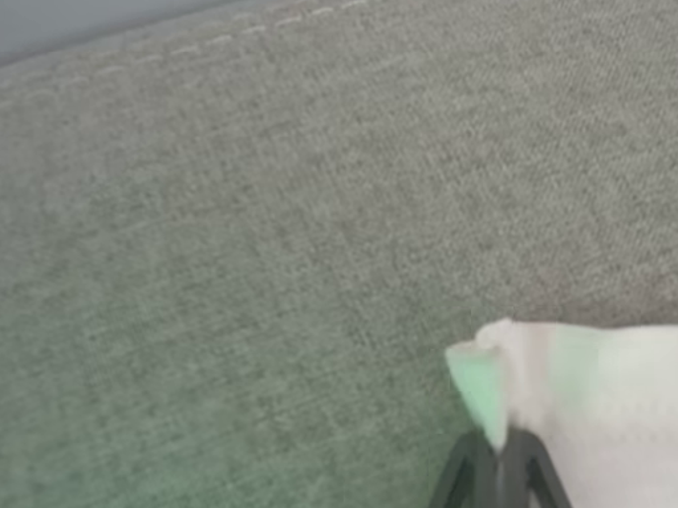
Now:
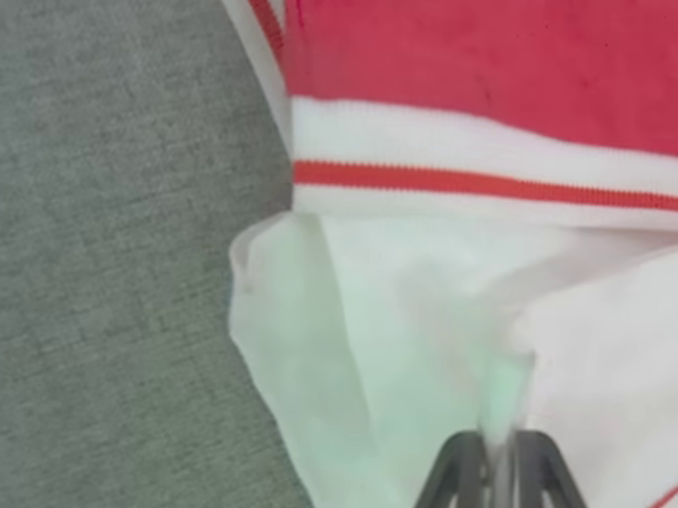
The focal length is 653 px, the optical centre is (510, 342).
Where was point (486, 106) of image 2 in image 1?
out of view
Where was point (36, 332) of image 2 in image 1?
out of view
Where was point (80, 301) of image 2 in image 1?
out of view
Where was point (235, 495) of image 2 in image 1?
out of view
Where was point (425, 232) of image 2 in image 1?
out of view
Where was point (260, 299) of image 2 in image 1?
out of view
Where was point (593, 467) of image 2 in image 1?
out of view
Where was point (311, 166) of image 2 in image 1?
out of view
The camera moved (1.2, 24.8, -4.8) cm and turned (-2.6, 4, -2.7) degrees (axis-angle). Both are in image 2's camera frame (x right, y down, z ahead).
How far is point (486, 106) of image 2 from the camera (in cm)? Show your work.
Match in image 1: out of view, so can't triangulate
Estimated depth ≈ 13.7 cm
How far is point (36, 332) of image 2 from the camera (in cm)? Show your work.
Match in image 1: out of view, so can't triangulate
Estimated depth ≈ 13.3 cm
